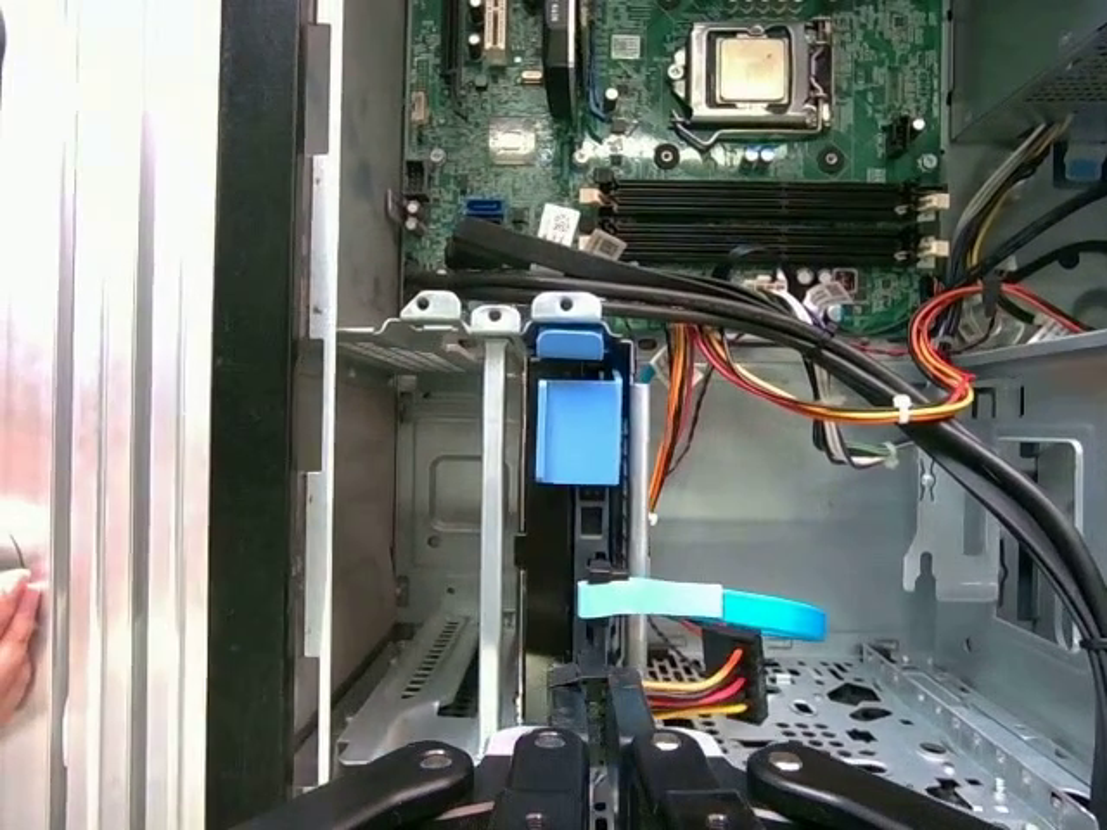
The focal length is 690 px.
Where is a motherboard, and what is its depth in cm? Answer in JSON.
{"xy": [758, 137], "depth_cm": 31.0}
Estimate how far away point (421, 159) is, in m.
0.309
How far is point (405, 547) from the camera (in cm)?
32.3
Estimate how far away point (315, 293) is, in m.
0.163
